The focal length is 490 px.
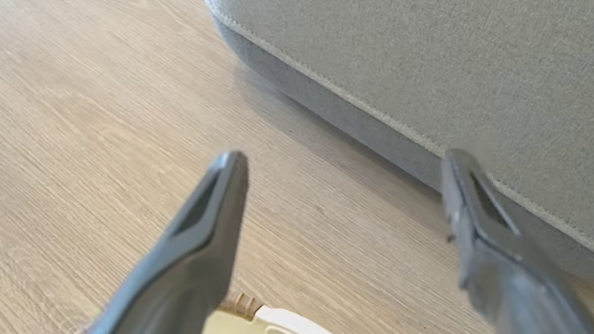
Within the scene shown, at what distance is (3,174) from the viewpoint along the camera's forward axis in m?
0.506

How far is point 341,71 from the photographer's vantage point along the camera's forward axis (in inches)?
17.42

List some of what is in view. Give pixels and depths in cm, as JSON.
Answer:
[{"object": "grey seat", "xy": [525, 10], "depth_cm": 30.8}]

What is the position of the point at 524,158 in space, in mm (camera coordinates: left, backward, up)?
(-181, -375, 6)

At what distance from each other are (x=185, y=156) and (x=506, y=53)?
13.71 inches

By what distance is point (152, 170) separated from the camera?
52.8cm

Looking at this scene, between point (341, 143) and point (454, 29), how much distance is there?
252 mm

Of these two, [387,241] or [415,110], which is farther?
[387,241]

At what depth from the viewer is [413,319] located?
463 mm

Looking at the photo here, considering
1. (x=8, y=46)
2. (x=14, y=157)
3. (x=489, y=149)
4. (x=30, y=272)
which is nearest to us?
(x=489, y=149)

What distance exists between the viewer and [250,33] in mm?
490

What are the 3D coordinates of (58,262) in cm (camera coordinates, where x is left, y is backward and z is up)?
(20.4, -46.2, -8.0)

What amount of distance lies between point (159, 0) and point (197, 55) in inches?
4.91

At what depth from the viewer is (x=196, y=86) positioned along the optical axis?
1.987ft

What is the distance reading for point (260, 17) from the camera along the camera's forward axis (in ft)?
1.523

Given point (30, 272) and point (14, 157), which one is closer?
point (30, 272)

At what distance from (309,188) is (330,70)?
0.143m

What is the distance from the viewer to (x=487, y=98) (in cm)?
36.2
